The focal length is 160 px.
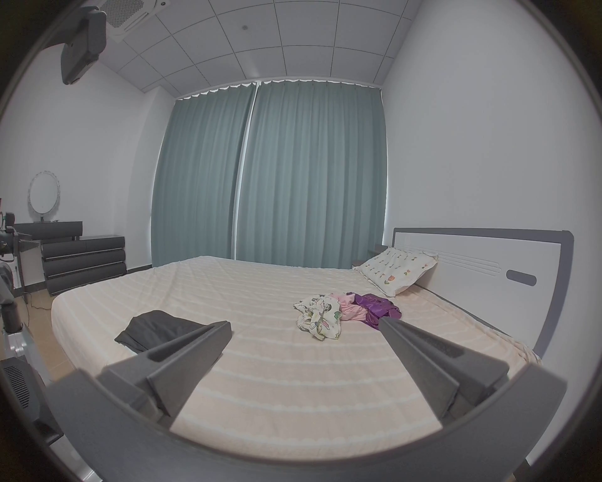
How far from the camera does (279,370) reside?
362 millimetres

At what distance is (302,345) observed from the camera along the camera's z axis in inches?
18.65

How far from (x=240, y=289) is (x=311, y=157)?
1.653 meters

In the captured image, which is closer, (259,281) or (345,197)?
(259,281)

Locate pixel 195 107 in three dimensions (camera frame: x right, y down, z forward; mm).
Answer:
(-1660, -2098, 1809)

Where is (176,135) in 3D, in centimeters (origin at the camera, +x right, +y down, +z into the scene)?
(-192.1, -163.0, 185.0)

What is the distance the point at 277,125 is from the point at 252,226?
4.379 feet

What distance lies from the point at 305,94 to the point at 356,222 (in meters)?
1.872

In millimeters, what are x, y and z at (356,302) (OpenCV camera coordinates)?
(248, 270, 675)

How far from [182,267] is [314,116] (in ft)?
7.312

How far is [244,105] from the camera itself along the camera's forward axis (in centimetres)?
178.4

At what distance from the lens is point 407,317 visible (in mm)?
632

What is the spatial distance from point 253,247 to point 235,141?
1416 millimetres

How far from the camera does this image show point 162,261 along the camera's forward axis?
1.998 meters

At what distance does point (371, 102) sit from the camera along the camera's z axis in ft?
5.557

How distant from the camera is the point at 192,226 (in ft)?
6.375

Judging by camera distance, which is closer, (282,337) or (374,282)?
(282,337)

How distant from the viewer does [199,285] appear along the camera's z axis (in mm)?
850

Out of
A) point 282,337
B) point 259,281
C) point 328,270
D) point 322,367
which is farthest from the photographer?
point 328,270

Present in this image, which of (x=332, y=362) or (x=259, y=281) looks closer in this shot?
(x=332, y=362)

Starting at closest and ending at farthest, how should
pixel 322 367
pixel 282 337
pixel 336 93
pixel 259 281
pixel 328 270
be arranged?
pixel 322 367 → pixel 282 337 → pixel 259 281 → pixel 328 270 → pixel 336 93

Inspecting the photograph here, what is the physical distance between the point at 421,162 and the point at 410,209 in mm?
419

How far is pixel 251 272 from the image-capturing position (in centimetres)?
123.7
